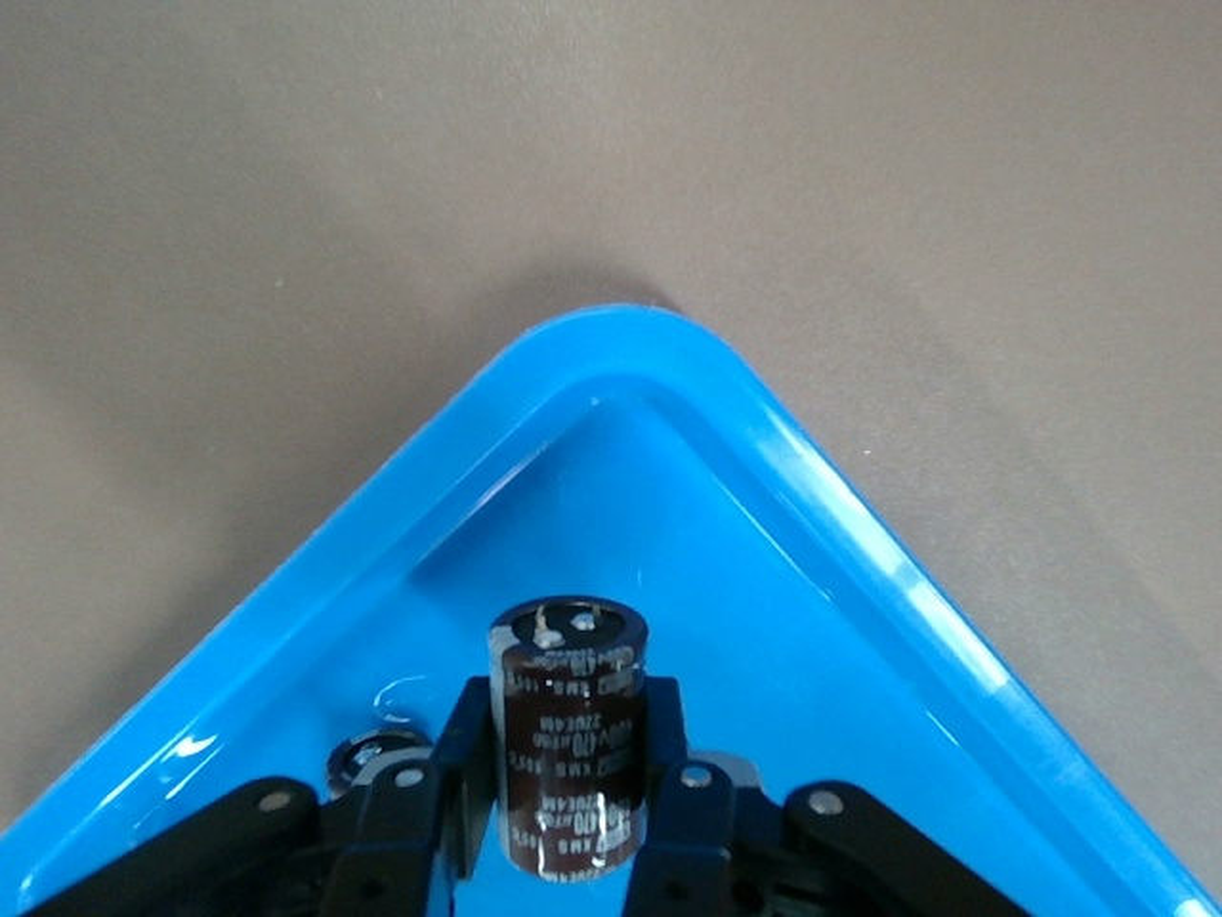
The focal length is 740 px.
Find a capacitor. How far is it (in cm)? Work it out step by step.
Pixel: (566, 654)
Endpoints: (568, 598), (568, 881)
Span in pixels = 881 − 598 = 283 px
Physical span ≈ 5.0 cm
Distance from the camera = focal length × physical span ÷ span in pixels = 740 × 5.0 ÷ 283 = 13.1 cm
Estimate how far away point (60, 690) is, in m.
0.220
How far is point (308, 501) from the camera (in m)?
0.201
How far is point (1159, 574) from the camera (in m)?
0.198
